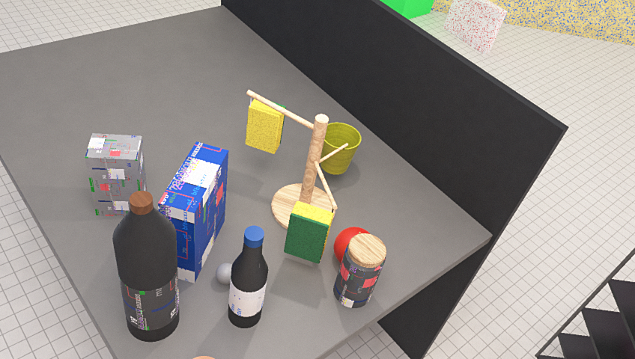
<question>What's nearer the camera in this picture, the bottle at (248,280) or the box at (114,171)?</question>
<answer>The bottle.</answer>
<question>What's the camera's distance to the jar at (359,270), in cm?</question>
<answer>Roughly 93.0 centimetres.</answer>
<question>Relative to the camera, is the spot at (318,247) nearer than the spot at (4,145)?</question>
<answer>Yes.</answer>
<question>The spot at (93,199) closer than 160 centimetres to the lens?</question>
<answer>Yes.</answer>
